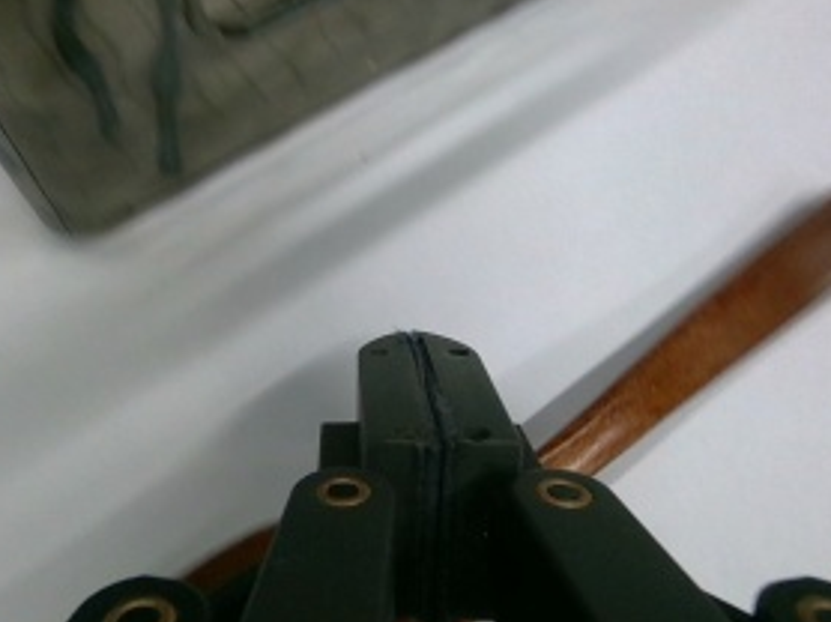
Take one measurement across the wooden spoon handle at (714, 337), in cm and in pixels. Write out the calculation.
Physical size ≈ 1.2 cm
Edge pixels: (694, 311), (735, 363)
Apparent size = √((735 − 694)² + (363 − 311)²) = 66 px
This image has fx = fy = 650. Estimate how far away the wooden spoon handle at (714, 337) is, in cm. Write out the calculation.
Distance = focal length × physical size / apparent size = 650 × 1.2 / 66 = 11.8 cm
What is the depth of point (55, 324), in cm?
12.1
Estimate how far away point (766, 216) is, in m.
0.136
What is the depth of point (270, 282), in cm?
12.6
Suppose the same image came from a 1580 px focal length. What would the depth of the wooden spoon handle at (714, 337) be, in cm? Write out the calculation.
Distance = focal length × physical size / apparent size = 1580 × 1.2 / 66 = 28.7 cm
